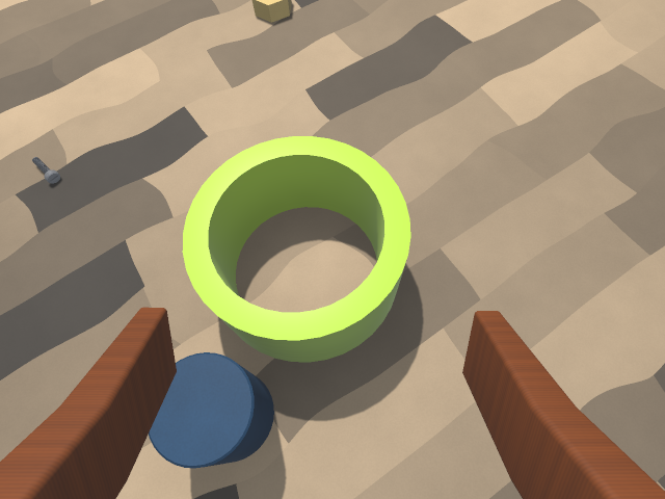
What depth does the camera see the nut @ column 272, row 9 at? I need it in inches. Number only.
11.7

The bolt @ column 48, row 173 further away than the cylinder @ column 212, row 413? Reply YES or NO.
YES.

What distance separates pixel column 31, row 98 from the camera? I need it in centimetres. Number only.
28.3

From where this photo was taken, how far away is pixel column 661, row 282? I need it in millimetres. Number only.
214

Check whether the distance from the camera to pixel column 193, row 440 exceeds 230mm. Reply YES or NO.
NO.

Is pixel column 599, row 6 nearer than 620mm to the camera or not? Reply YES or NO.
YES.

